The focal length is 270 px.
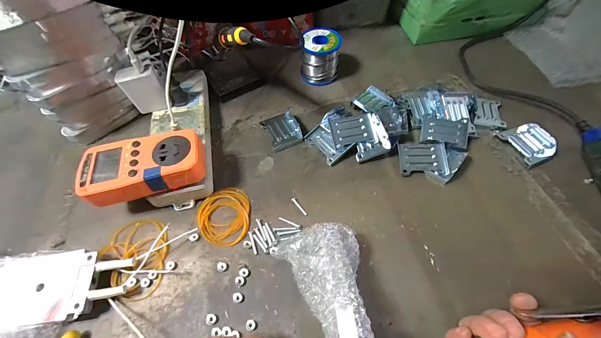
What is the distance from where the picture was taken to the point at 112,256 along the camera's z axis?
0.981 ft

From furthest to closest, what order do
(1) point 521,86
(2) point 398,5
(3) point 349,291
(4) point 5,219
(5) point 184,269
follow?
(2) point 398,5 > (1) point 521,86 > (4) point 5,219 > (5) point 184,269 > (3) point 349,291

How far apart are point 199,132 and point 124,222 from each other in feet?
0.471

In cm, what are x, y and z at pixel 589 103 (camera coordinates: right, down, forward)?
(44.7, -10.2, 41.2)

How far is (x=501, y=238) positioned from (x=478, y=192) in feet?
0.199

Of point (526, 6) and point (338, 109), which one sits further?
point (526, 6)

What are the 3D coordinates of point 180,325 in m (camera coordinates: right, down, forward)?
(-0.118, 0.154, 0.263)

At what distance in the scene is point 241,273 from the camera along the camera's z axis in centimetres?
28.4

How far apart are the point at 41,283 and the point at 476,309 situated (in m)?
0.431

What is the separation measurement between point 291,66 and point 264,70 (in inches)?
1.98

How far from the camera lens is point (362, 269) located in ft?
0.928

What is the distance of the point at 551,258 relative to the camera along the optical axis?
29.0 cm

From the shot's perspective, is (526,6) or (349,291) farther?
(526,6)

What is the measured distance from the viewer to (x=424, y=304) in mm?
267

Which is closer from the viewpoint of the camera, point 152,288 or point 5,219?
point 152,288

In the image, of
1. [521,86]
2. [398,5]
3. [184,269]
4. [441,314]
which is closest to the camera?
[441,314]

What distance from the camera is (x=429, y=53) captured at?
19.04 inches

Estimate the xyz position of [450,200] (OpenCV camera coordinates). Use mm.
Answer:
(188, 40, 335)

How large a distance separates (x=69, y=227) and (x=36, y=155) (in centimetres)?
15.0

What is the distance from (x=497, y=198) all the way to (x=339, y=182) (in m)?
0.197

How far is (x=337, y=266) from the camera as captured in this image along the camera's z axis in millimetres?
228

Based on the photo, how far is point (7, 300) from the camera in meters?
0.253

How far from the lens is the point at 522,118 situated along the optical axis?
40.7 cm
